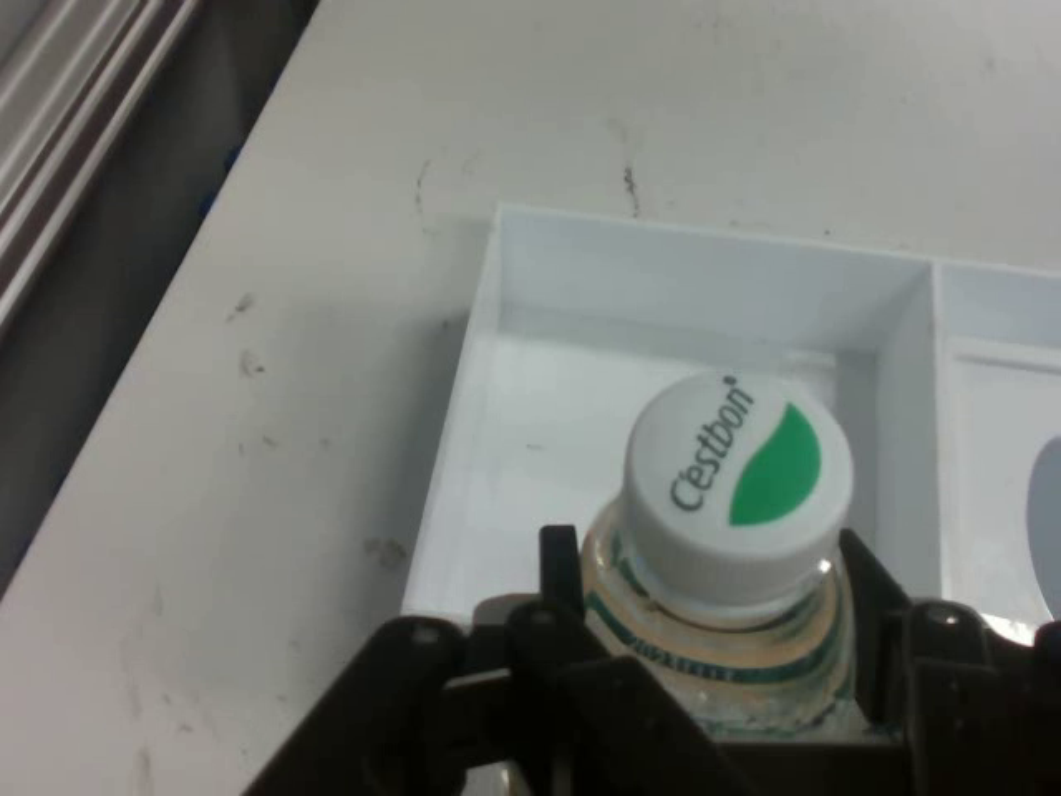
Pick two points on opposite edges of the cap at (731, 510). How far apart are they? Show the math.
True span: about 3.8 cm
Edges: (712, 622), (756, 375)
Apparent span = sqrt((756 - 712)^2 + (622 - 375)^2) = 251 px
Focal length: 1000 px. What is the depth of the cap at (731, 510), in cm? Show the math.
Depth = focal length * true span / apparent span = 1000 * 3.8 / 251 = 15.1 cm
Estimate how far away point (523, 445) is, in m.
0.479
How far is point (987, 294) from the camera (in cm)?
45.1
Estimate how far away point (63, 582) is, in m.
0.446
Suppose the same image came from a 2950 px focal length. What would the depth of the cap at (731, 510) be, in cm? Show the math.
Depth = focal length * true span / apparent span = 2950 * 3.8 / 251 = 44.7 cm
